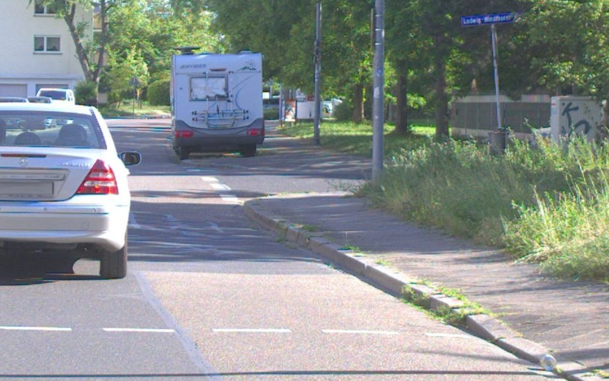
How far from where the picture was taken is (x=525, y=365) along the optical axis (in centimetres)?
1358

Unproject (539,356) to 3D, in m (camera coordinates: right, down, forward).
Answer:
(1.45, 1.02, 13.85)

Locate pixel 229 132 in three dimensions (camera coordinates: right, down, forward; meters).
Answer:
(-1.88, -1.42, 55.08)

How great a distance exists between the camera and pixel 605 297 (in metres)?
16.9

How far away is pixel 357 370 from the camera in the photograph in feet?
41.7

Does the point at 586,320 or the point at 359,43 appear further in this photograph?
the point at 359,43

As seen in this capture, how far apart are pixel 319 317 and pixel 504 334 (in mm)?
1486

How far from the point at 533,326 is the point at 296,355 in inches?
93.7

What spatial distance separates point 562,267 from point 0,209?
4.69 m

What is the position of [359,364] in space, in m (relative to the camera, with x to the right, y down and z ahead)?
(0.32, 1.00, 13.00)

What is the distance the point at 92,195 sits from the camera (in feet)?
55.3

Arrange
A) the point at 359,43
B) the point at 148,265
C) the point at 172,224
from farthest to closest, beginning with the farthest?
the point at 359,43, the point at 172,224, the point at 148,265

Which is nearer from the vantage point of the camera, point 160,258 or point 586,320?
point 586,320

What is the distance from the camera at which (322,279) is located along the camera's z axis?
19.5m

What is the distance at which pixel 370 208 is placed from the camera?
2956cm

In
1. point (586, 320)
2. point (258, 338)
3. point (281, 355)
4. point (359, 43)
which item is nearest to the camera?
point (281, 355)

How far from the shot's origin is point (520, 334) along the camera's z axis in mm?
14866

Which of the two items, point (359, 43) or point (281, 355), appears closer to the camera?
point (281, 355)

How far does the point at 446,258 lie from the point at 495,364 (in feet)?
25.5

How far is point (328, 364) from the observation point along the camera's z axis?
13.0 m

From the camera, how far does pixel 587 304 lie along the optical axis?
1652 centimetres

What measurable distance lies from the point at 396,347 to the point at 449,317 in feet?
7.17

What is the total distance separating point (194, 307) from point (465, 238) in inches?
302
